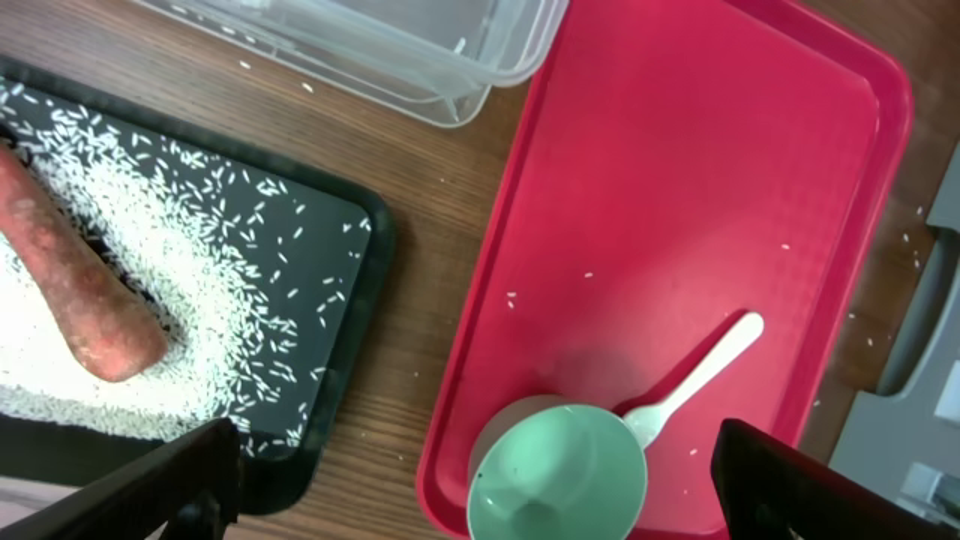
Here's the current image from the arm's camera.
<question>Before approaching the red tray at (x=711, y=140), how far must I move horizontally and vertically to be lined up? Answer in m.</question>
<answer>0.162 metres to the right, 0.005 metres up.</answer>
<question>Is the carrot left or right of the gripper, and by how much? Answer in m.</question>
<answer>0.176 metres to the left.</answer>
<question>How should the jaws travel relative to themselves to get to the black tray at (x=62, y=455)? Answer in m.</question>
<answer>0.217 metres to the left, 0.123 metres down, 0.111 metres forward.</answer>
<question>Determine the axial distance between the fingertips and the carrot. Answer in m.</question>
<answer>0.123 metres.</answer>
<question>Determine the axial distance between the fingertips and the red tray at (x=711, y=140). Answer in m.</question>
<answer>0.277 metres.</answer>
